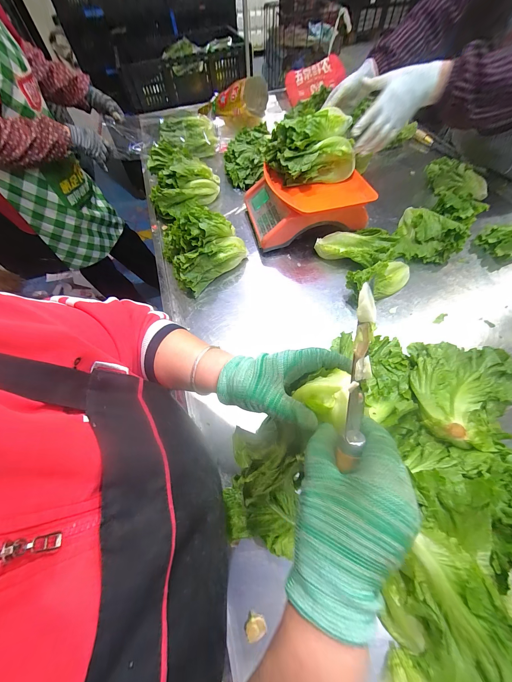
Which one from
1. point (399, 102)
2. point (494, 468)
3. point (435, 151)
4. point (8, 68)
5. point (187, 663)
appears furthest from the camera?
point (435, 151)

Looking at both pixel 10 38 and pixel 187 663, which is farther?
pixel 10 38

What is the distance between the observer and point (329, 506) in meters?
0.155

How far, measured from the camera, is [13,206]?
33.04 inches

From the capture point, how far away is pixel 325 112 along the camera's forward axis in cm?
55.9

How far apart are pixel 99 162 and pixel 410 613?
52.89 inches

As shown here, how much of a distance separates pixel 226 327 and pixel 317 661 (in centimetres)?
48.0

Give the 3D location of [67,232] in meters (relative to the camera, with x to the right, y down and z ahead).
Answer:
(-0.741, -0.431, 0.965)

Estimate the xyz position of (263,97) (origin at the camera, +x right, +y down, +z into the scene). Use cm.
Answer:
(3.1, -99.5, 99.6)

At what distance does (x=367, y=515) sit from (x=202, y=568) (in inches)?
5.88

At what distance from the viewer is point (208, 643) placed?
7.03 inches

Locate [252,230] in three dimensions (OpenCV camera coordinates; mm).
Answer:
(-9, -327, 723)

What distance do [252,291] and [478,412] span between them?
0.487 metres

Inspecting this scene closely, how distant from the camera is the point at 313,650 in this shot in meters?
0.136

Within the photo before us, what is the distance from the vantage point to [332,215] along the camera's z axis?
63.4cm

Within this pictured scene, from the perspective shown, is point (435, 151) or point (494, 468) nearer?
point (494, 468)

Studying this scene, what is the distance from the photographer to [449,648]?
281mm

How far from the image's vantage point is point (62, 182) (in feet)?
2.871

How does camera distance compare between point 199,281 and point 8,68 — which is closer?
point 199,281

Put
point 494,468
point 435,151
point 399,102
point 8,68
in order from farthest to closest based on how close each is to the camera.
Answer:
point 435,151 → point 8,68 → point 399,102 → point 494,468

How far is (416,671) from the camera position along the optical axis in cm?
28.6

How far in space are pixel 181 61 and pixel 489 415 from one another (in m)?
1.711

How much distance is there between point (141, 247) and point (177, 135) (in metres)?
0.671
